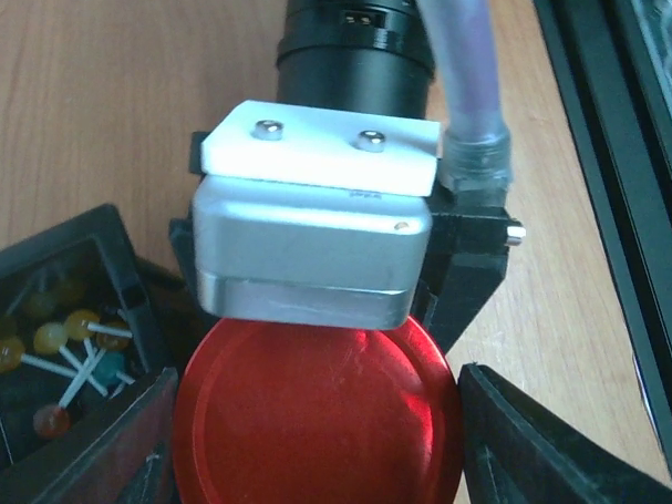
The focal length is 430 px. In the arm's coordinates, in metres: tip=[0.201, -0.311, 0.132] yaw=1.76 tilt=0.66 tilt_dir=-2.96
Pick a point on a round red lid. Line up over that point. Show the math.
Round red lid: at (295, 412)
Spot straight below the gripper: (320, 396)
Offset right in the image ≈ -0.005 m
Offset up in the image ≈ -0.003 m
Image right, in the arm's axes = (cos(yaw), sin(yaw)) = (cos(1.76), sin(1.76)) = (-0.188, 0.982)
Image up, in the arm's axes = (-sin(yaw), cos(yaw)) = (-0.982, -0.188)
Move = offset right · image right + offset up · image up = -0.005 · (-0.188, 0.982) + (-0.003) · (-0.982, -0.188) = (0.004, -0.004) m
Target = tip + move = (0.201, -0.311) + (0.004, -0.004) = (0.205, -0.315) m
Distance to move = √(0.004² + (-0.004)²) = 0.006 m
Lined up already (within 0.02 m)? 0.006 < 0.02, so yes
